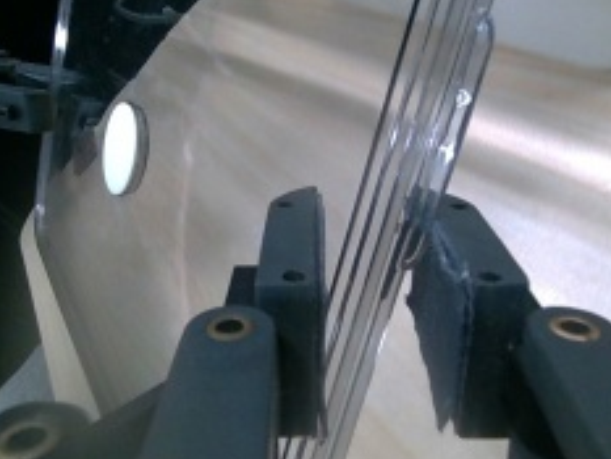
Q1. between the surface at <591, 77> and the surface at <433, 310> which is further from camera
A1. the surface at <591, 77>

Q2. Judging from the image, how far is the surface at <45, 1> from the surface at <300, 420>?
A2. 107.9 cm

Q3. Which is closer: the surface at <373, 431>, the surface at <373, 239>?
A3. the surface at <373, 239>

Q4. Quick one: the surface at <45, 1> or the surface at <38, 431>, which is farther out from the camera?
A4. the surface at <45, 1>

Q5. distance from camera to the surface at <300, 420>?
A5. 7.9 cm

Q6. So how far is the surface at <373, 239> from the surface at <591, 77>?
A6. 11.0 cm

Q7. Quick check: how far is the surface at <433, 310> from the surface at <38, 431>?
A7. 5.4 cm

